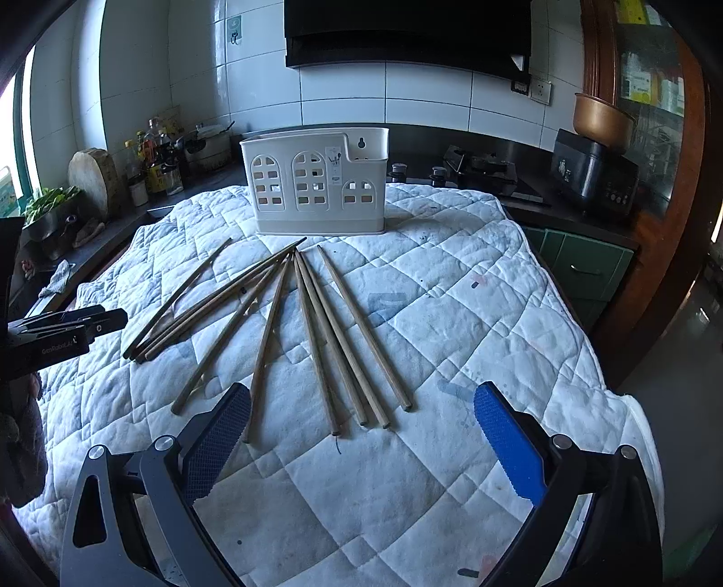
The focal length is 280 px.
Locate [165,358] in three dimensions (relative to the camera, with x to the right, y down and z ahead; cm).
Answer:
(-18.1, 4.7, 21.0)

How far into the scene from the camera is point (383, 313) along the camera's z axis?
260 mm

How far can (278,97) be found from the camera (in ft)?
2.760

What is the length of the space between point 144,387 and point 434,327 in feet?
0.887

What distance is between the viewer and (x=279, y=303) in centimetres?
26.9

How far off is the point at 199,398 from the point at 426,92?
1.130 m

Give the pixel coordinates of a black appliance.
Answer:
(592, 181)

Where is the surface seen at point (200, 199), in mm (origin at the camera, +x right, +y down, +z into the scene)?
(-382, -257, 550)

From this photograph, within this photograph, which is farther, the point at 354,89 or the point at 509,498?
the point at 354,89

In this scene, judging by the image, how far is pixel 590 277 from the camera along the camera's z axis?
627 millimetres

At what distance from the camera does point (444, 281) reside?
294 millimetres

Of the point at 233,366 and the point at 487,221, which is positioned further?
the point at 487,221

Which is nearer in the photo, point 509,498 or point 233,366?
point 509,498

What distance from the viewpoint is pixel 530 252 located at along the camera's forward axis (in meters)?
0.352

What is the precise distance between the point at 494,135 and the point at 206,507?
49.78 inches

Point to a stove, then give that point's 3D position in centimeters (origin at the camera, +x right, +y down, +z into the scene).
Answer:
[484, 167], at (37.6, -42.4, 70.8)

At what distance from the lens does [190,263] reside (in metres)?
0.332

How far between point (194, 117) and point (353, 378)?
135.7 cm

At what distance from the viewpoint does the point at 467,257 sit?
330 millimetres
